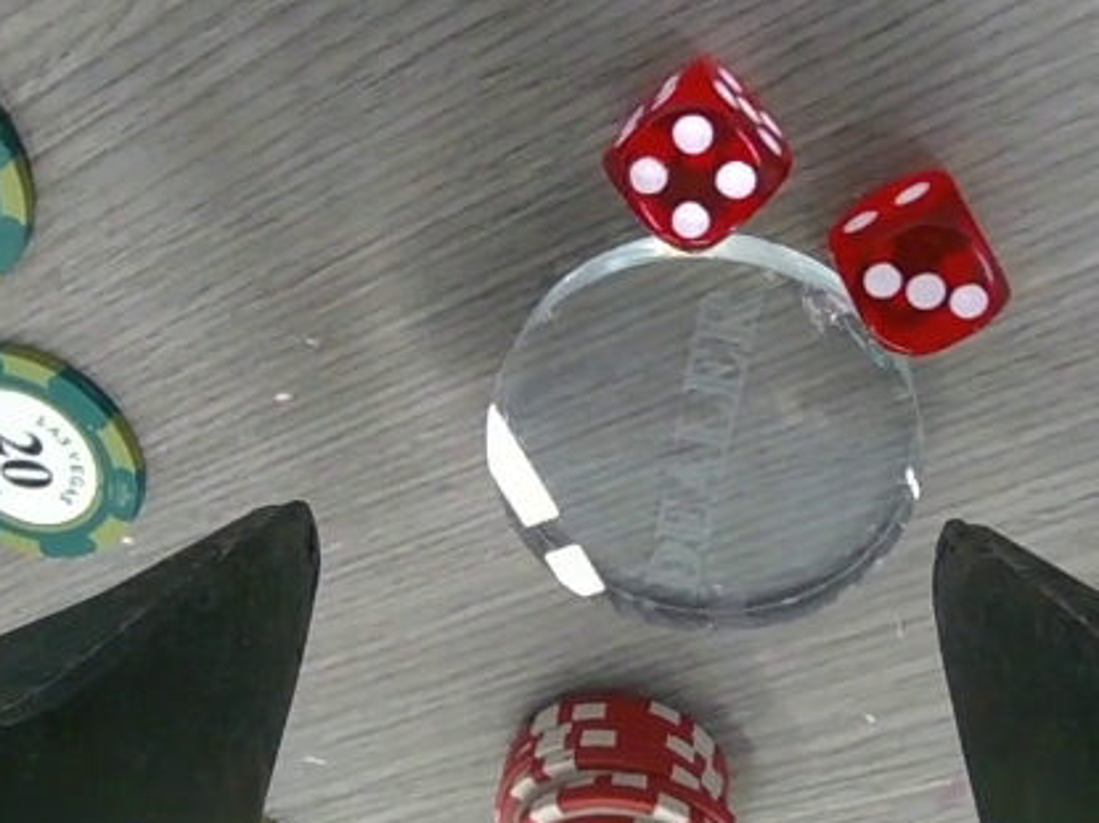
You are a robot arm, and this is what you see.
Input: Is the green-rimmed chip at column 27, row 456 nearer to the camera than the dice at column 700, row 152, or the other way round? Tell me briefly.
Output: It's the dice.
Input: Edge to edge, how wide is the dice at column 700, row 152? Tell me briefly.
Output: Maybe 0.8 inches.
